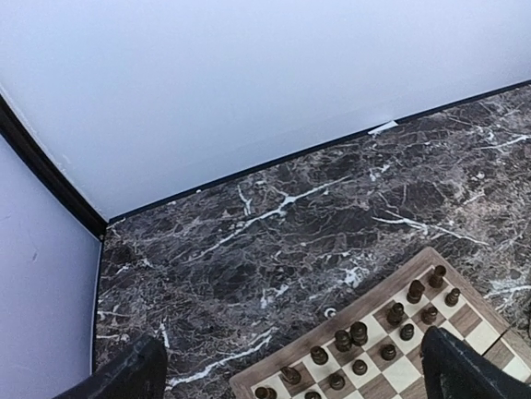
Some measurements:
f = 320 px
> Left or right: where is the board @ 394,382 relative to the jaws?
right
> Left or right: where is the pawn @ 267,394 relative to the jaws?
left
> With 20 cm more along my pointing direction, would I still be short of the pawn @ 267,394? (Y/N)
N
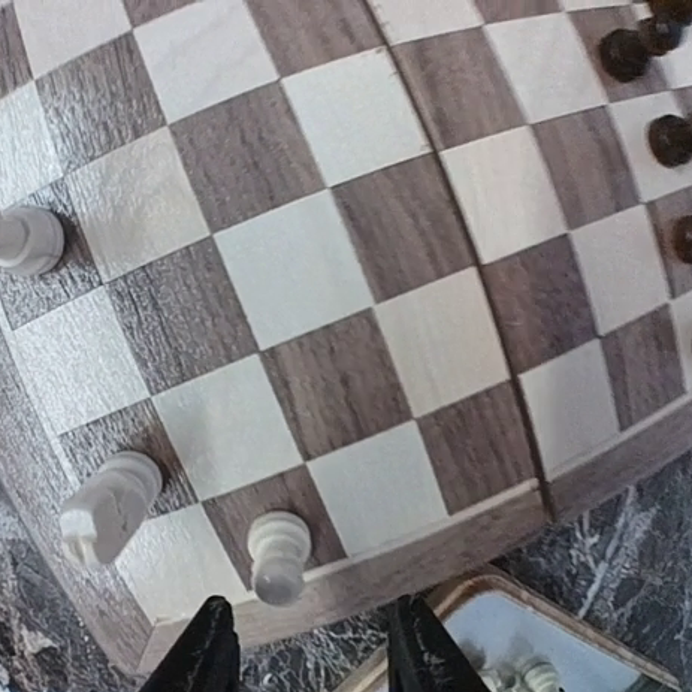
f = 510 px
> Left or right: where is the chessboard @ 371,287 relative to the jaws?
right
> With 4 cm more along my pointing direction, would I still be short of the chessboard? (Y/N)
Y
